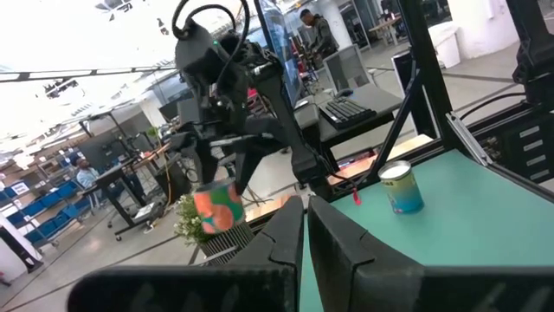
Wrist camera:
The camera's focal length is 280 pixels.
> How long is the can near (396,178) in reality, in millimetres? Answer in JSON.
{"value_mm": 112}
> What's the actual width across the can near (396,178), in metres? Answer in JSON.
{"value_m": 0.059}
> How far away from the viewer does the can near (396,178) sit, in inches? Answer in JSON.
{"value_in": 22.7}
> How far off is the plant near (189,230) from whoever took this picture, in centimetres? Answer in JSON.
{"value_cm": 64.8}
